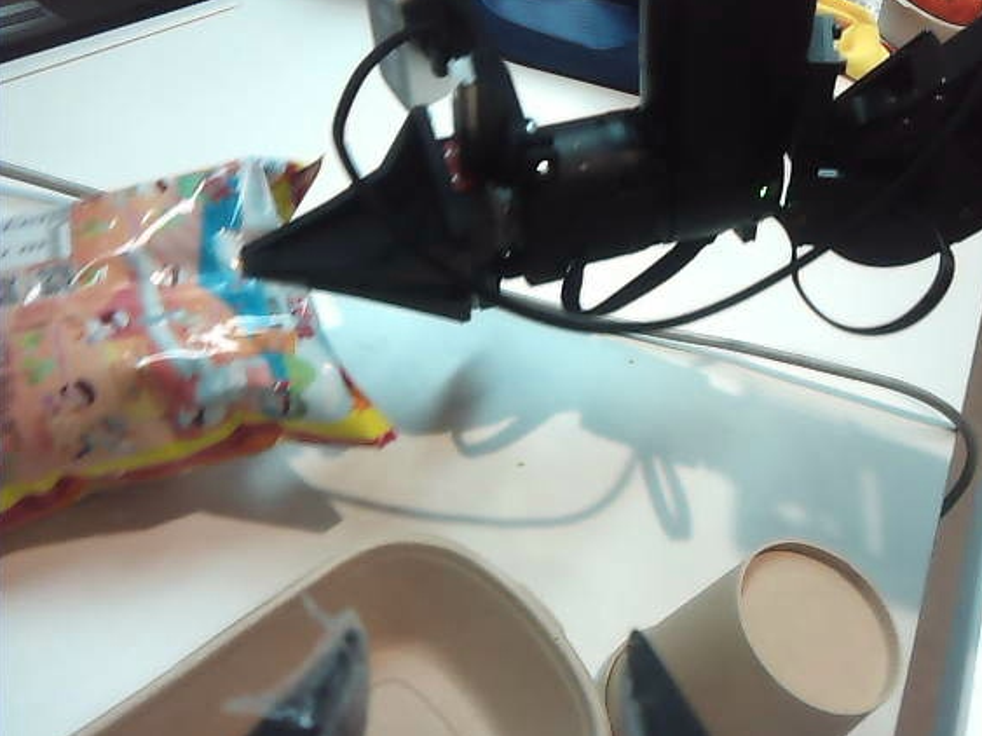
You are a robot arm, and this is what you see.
Prompt: Side offset from my fingertips to the paper cup at (x=782, y=654) in centimeters? No need to be exact.
Response: 7 right

Prompt: How far forward, along the gripper's axis, is the paper cup at (x=782, y=654) from the tips of the jaws in centimeters? No need to be exact. Number only.
Response: 9

